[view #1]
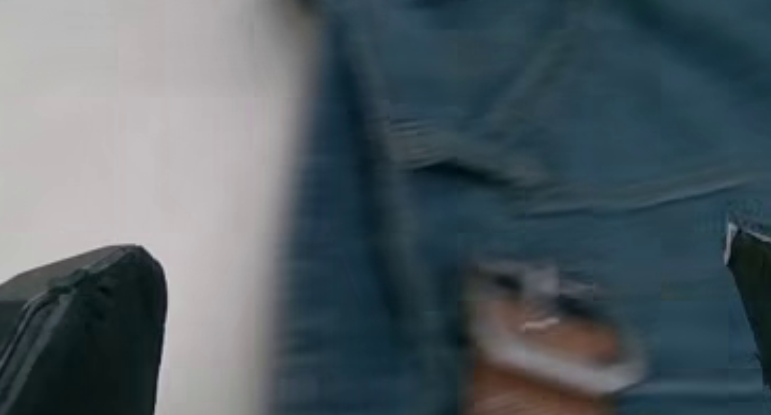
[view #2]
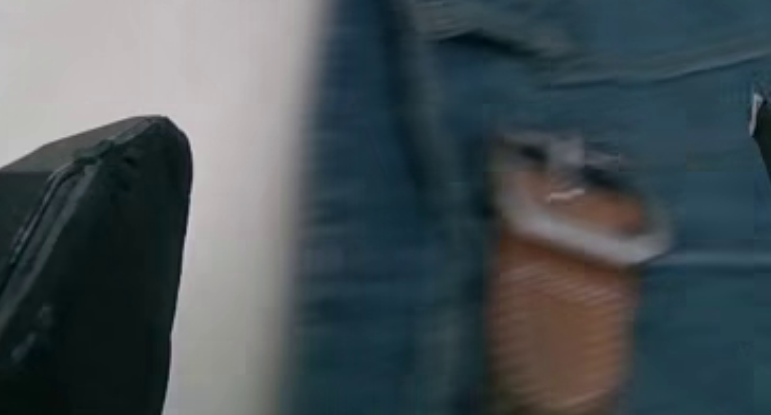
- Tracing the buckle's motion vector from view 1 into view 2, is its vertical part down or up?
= up
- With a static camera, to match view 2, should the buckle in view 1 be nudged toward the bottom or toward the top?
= toward the top
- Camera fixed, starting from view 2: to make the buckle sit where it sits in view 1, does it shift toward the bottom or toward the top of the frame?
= toward the bottom
